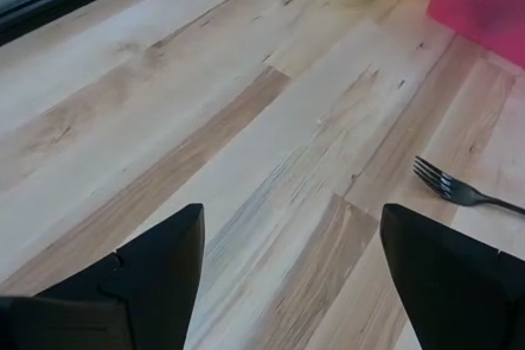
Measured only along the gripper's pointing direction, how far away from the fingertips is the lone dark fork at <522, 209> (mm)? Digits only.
172
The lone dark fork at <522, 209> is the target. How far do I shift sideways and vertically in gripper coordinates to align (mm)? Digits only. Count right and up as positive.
[197, -88]
